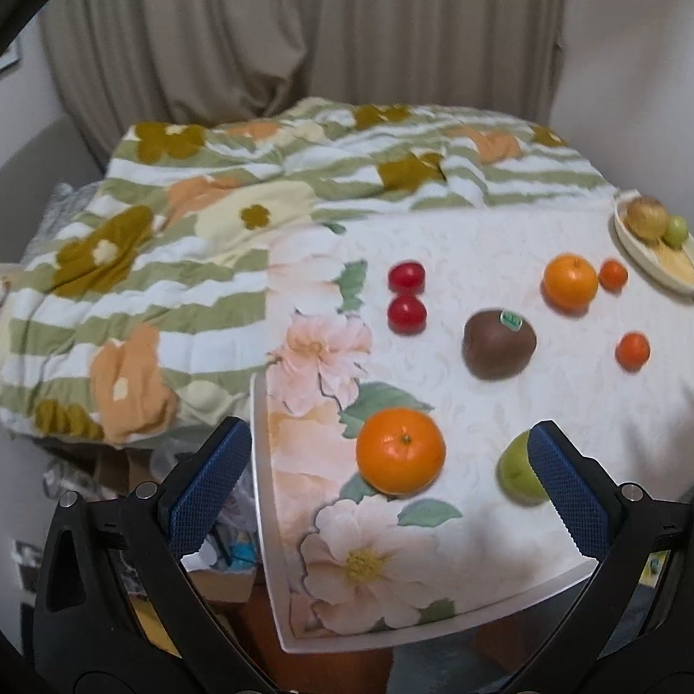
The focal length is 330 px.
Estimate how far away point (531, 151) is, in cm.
90.5
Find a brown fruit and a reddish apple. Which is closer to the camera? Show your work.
Brown fruit: at (498, 345), depth ≈ 24.1 cm
Reddish apple: at (407, 312), depth ≈ 27.4 cm
Comparison: 24.1 < 27.4
Answer: brown fruit
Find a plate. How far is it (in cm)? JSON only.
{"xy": [644, 256], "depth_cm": 32.7}
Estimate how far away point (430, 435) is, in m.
0.200
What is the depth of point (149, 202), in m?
0.642
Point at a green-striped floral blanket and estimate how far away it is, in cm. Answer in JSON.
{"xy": [131, 333], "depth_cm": 49.1}
